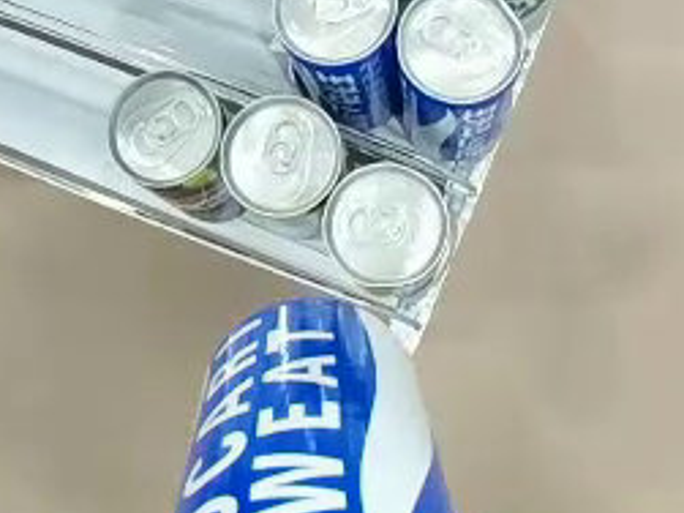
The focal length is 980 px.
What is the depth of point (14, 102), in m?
0.545
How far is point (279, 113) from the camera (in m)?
0.407
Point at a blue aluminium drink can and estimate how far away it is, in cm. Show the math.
Pixel: (464, 39)
Endpoints: (404, 72), (516, 72)
Apparent size = 516 - 404 = 112 px
Actual size: about 4.5 cm
Distance from the camera = focal length * actual size / apparent size = 980 * 4.5 / 112 = 39.4 cm
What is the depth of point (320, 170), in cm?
40.3
